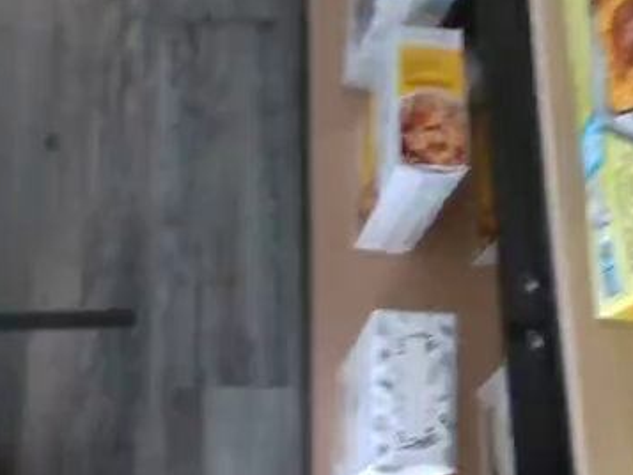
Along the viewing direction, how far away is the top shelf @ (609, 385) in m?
~0.342 m

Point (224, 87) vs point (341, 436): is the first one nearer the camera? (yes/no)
no

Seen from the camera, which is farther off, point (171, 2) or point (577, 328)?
point (171, 2)

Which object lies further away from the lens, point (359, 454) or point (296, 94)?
point (296, 94)

